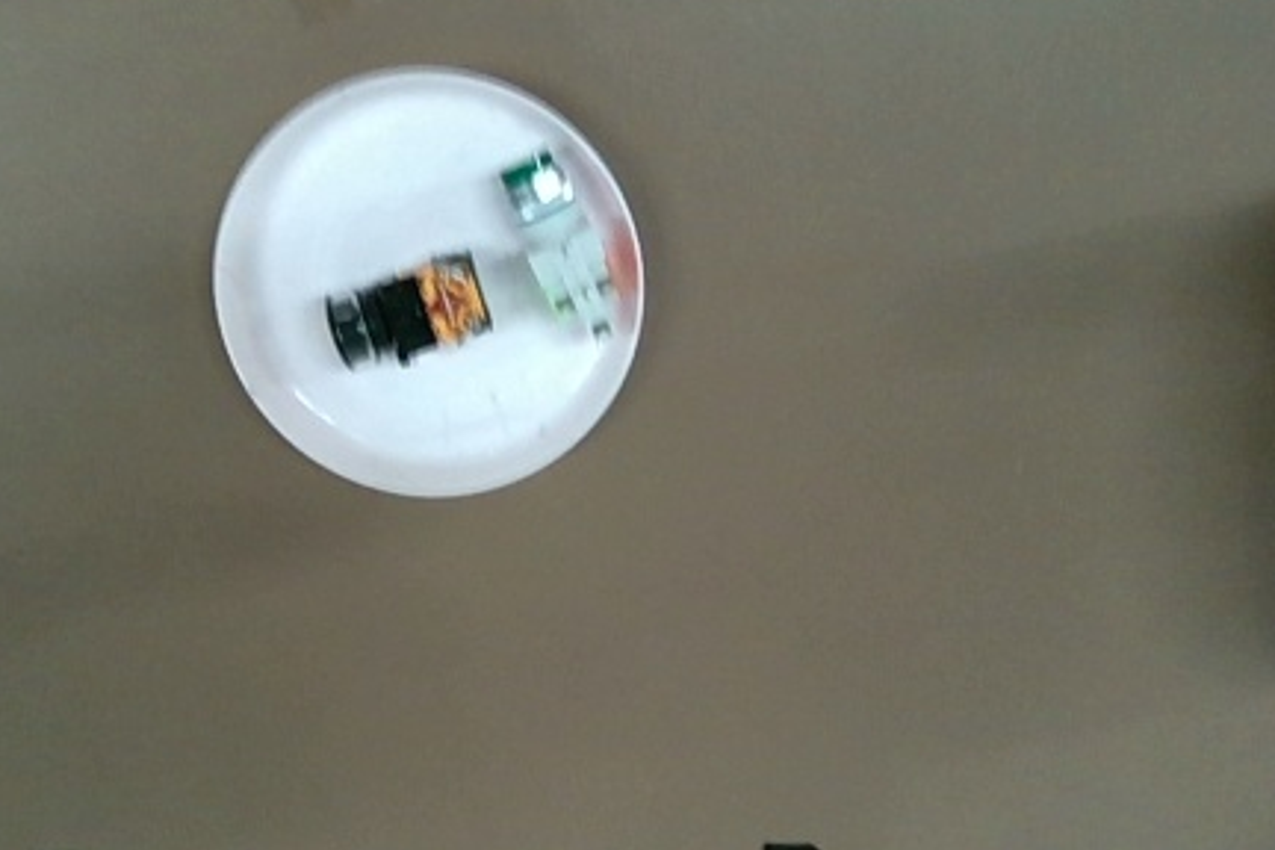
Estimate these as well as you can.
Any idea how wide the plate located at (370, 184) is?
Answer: Around 7.4 inches
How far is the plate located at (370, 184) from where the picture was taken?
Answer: Around 19.5 inches
